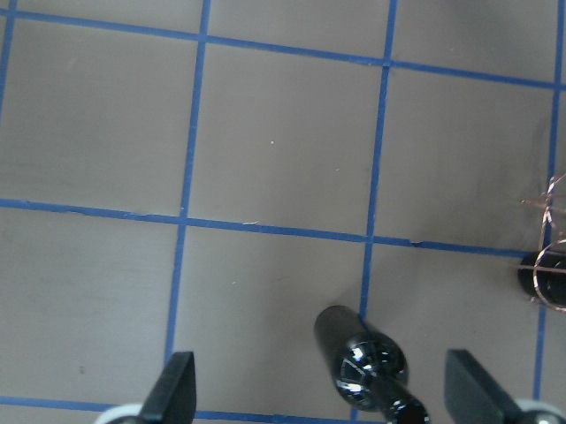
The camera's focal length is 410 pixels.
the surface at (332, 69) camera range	21.2 in.
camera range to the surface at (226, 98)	21.2 in.
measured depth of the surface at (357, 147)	21.3 in.
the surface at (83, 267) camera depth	20.7 in.
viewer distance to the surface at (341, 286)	21.2 in.
